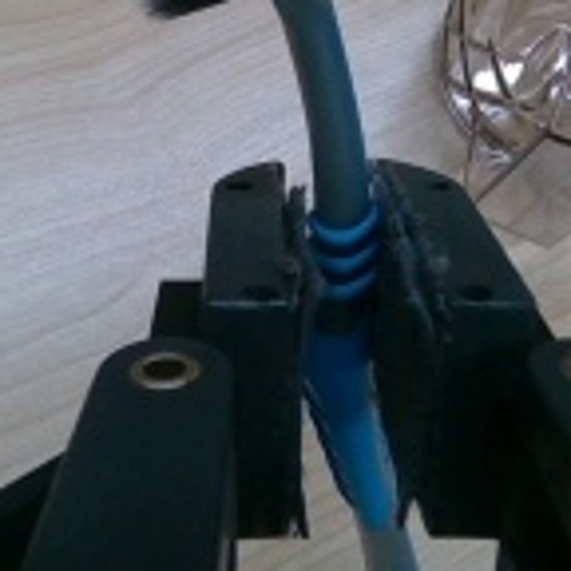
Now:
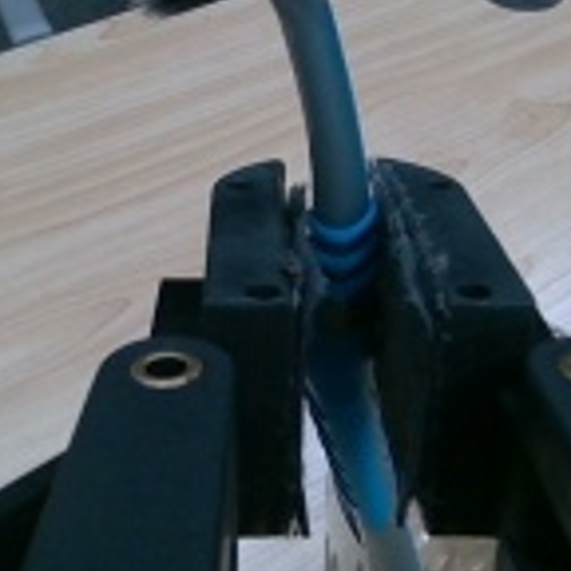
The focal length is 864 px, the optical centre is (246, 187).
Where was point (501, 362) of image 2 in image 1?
on the gripper
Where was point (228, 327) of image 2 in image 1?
on the gripper
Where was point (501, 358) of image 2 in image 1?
on the gripper
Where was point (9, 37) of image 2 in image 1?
out of view
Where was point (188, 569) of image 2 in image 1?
on the gripper
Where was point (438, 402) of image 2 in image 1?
on the gripper
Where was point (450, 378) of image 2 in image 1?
on the gripper
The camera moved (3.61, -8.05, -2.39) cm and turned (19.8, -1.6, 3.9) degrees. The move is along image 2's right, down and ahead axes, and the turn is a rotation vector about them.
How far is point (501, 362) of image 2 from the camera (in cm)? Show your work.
Same point in image 1: it moves with the camera, so can't triangulate
Depth by eye ≈ 7.7 cm
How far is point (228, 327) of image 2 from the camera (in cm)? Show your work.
Same point in image 1: it moves with the camera, so can't triangulate
Depth by eye ≈ 7.9 cm
